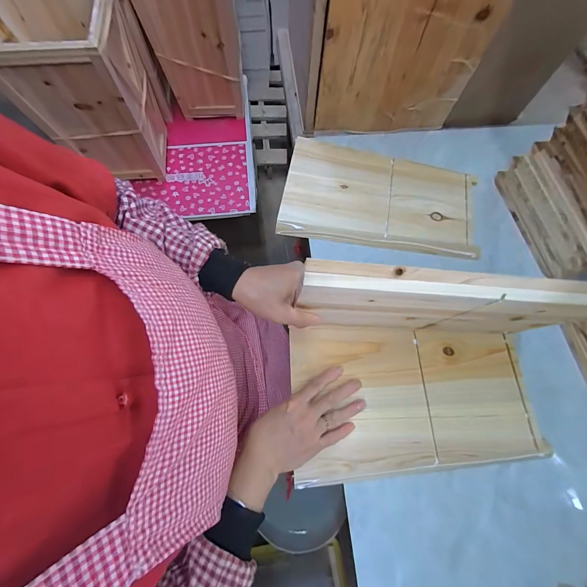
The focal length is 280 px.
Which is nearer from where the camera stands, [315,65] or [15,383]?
[15,383]

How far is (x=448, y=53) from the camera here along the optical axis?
19.07 inches

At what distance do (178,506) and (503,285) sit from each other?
0.328 m

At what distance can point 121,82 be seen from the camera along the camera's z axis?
0.623 m

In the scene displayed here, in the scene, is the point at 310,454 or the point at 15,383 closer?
the point at 15,383

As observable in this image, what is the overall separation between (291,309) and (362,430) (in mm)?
215

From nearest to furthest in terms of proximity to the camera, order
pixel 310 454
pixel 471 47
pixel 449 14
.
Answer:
pixel 310 454, pixel 449 14, pixel 471 47

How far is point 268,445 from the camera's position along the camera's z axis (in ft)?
1.180

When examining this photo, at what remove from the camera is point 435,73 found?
514 mm

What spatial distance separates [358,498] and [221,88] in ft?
3.628

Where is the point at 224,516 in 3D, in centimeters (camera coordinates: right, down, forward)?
(-7.9, 25.5, 31.7)

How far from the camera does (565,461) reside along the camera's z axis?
1.360 ft

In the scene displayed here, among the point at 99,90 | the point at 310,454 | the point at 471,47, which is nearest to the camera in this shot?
the point at 310,454

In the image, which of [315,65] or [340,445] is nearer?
[340,445]

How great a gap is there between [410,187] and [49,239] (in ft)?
1.830

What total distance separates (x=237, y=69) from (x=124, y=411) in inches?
39.11

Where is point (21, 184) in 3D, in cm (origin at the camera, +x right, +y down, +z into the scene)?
(-16.9, -6.8, 17.2)

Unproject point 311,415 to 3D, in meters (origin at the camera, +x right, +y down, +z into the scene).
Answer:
(0.024, 0.166, 0.377)

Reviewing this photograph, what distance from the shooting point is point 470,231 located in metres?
0.510

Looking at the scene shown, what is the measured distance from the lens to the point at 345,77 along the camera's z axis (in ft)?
1.648

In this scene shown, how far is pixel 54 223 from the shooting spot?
0.174 metres

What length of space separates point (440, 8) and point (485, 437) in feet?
2.106

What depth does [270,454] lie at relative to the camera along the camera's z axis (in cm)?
35.5
